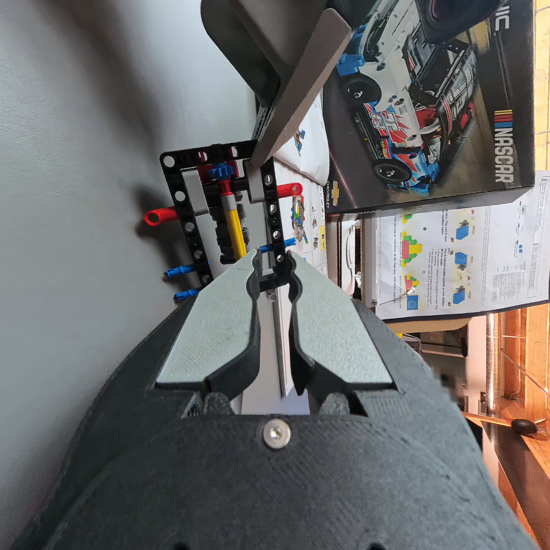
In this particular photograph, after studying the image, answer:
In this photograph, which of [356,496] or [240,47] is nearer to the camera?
[356,496]

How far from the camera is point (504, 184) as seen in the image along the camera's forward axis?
28.9 centimetres

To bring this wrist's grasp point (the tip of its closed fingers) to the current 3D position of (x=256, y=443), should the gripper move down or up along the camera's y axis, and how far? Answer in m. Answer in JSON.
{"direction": "down", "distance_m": 0.049}

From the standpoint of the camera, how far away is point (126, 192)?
4.59 inches

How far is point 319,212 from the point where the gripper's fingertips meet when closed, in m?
0.24

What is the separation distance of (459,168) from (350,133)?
0.17 metres

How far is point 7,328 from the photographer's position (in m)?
0.08

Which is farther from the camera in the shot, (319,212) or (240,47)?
(319,212)

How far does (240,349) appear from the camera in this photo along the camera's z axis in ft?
0.24

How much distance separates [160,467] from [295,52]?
14.8 cm

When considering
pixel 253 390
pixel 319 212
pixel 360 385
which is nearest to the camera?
pixel 360 385

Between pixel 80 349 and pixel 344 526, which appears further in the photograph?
pixel 80 349

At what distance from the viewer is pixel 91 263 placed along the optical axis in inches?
4.05

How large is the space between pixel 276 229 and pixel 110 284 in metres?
0.09

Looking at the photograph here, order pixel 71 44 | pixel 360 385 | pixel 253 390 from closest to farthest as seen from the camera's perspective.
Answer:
pixel 360 385 < pixel 71 44 < pixel 253 390

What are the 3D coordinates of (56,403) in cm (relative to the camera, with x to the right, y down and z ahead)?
(-8.8, 5.2, 9.2)

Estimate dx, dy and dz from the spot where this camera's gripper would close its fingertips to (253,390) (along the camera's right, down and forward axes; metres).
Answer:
(-0.020, 0.123, 0.064)

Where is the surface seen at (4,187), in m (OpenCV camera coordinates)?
(-0.094, -0.030, 0.080)

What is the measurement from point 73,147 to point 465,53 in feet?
1.56

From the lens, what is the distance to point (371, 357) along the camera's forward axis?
0.233ft

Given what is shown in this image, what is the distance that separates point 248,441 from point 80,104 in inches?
5.64

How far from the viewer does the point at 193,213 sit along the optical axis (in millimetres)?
120

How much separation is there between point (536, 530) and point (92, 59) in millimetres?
6269

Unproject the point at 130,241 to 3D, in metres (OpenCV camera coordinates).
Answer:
(-0.074, -0.017, 0.118)

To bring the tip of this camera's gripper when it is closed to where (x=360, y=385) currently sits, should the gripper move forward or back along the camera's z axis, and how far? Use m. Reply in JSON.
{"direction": "back", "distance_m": 0.089}

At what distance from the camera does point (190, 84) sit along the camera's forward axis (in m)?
0.15

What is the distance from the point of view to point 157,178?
0.430 ft
